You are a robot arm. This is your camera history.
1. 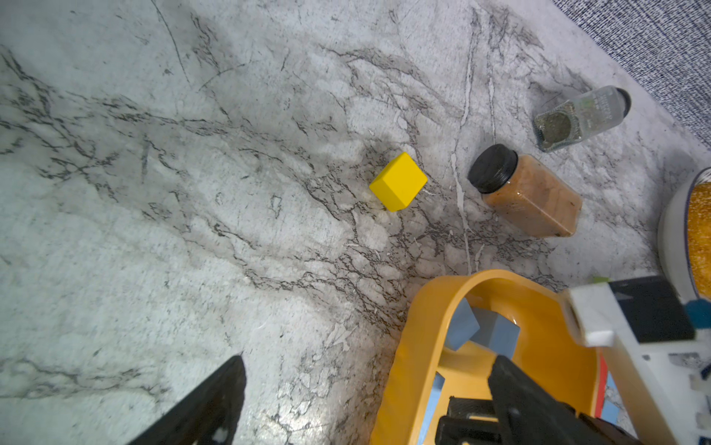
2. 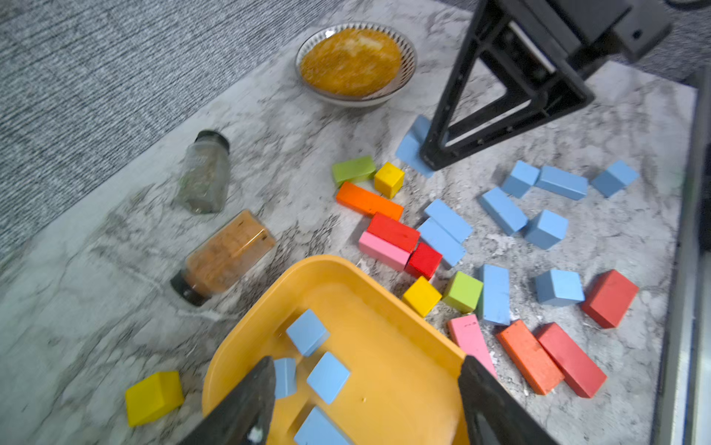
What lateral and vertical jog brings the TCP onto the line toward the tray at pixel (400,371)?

right: 38 millimeters, then down: 146 millimeters

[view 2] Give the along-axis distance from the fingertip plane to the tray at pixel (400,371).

100 millimeters

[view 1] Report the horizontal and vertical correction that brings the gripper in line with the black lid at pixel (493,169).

right: 113 millimeters, then up: 32 millimeters

